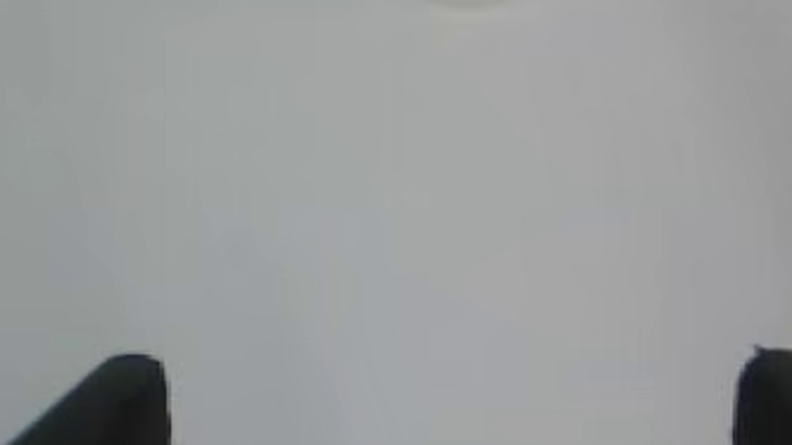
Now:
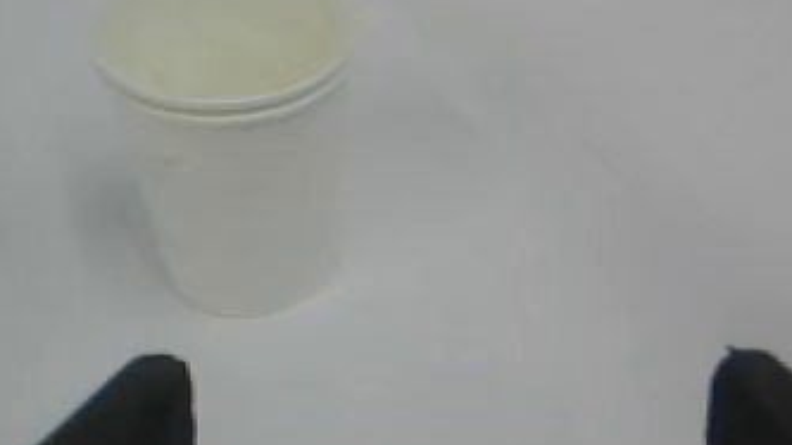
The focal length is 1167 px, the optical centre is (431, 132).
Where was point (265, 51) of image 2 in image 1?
out of view
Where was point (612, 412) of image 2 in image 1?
[677, 116]
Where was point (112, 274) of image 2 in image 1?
out of view
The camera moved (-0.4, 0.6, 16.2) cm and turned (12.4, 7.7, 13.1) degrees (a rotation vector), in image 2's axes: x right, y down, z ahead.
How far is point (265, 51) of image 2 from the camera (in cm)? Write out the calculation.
Match in image 1: out of view, so can't triangulate
Depth ≈ 32.5 cm
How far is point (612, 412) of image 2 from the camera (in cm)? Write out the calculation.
Match in image 1: (677, 116)
Lens distortion: small
With the camera's turn undone = (677, 116) rotated by (-12.4, -7.7, -13.1) degrees = (539, 330)
Parallax in y = 330 - 412 = -82 px
Pixels from centre = 330 - 132 = 198 px
Depth = (focal length × move down - pixels from centre × move ahead) / parallax = (1167 × 0.6 - 198 × 16.2) / (-82) = (700.2 - 3207.6) / (-82) = -2507.4 / (-82) = 30.6 cm
